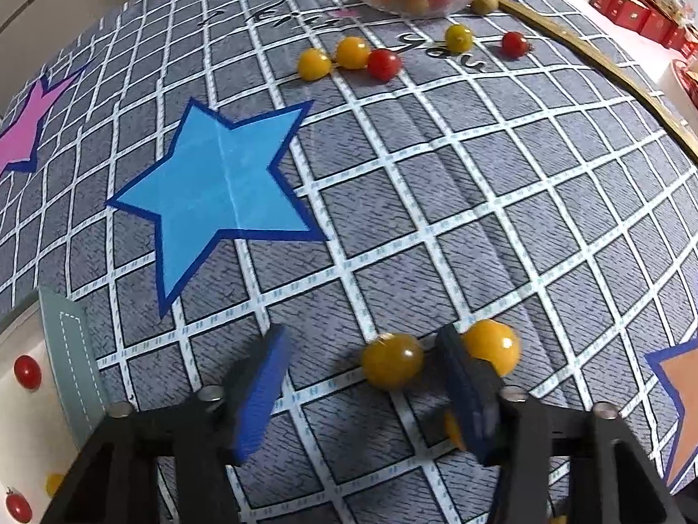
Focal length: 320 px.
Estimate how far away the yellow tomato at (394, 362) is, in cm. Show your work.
True span ≈ 2.2 cm
Endpoints: (361, 362), (424, 362)
Apparent span = 424 − 361 = 63 px
Distance from the camera = focal length × true span ÷ apparent span = 320 × 2.2 ÷ 63 = 11.2 cm
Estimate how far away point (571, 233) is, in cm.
14.2
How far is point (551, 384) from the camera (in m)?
0.115
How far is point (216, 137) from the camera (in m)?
0.163
